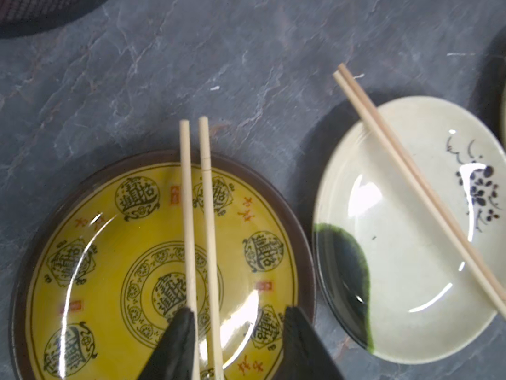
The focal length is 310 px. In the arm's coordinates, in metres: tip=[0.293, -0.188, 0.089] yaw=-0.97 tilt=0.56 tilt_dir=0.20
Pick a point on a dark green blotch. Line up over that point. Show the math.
Dark green blotch: at (346, 277)
Where the gripper would land: (206, 252)
Offset right in the picture ≈ 0.085 m
Offset up in the picture ≈ -0.021 m
Picture right, in the arm's axes = (cos(yaw), sin(yaw)) = (cos(-0.97), sin(-0.97)) = (0.565, -0.825)
Picture up, in the arm's axes = (-sin(yaw), cos(yaw)) = (0.825, 0.565)
Move = offset right * picture right + offset up * picture up = 0.085 * (0.565, -0.825) + (-0.021) * (0.825, 0.565) = (0.031, -0.082) m
New position = tip + move = (0.293, -0.188) + (0.031, -0.082) = (0.324, -0.270) m
Distance to move = sqrt(0.031^2 + (-0.082)^2) = 0.088 m
Lined up before the move (within 0.02 m)? 0.088 >= 0.02, so no
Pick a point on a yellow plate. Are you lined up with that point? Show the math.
Yellow plate: at (95, 247)
Where the gripper would land: (206, 252)
Offset right in the picture ≈ -0.055 m
Offset up in the picture ≈ 0.004 m
Picture right, in the arm's axes = (cos(yaw), sin(yaw)) = (cos(-0.97), sin(-0.97)) = (0.565, -0.825)
Picture up, in the arm's axes = (-sin(yaw), cos(yaw)) = (0.825, 0.565)
Move = offset right * picture right + offset up * picture up = -0.055 * (0.565, -0.825) + 0.004 * (0.825, 0.565) = (-0.028, 0.048) m
New position = tip + move = (0.293, -0.188) + (-0.028, 0.048) = (0.265, -0.140) m
Distance to move = sqrt((-0.028)^2 + 0.048^2) = 0.056 m
Lined up (within 0.02 m)? 0.056 >= 0.02, so no
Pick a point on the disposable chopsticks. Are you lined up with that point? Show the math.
Disposable chopsticks: at (209, 199)
Where the gripper would land: (206, 252)
Offset right in the picture ≈ 0.001 m
Offset up in the picture ≈ 0.027 m
Picture right, in the arm's axes = (cos(yaw), sin(yaw)) = (cos(-0.97), sin(-0.97)) = (0.565, -0.825)
Picture up, in the arm's axes = (-sin(yaw), cos(yaw)) = (0.825, 0.565)
Move = offset right * picture right + offset up * picture up = 0.001 * (0.565, -0.825) + 0.027 * (0.825, 0.565) = (0.023, 0.014) m
New position = tip + move = (0.293, -0.188) + (0.023, 0.014) = (0.316, -0.174) m
Distance to move = sqrt(0.023^2 + 0.014^2) = 0.027 m
Lined up (within 0.02 m)? 0.027 >= 0.02, so no
